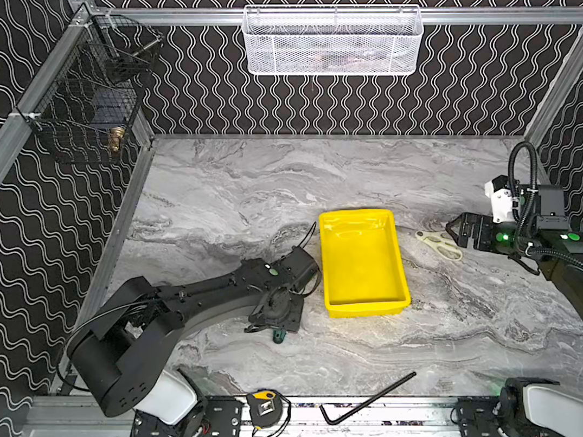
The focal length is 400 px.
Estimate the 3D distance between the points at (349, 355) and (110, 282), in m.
0.57
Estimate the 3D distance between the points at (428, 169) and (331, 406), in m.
0.66
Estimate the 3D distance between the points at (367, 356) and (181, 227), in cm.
55.6
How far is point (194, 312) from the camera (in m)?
0.49
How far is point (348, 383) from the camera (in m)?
0.81
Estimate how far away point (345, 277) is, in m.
0.93
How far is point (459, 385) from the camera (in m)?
0.80
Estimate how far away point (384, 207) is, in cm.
107.6
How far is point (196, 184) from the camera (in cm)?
112.7
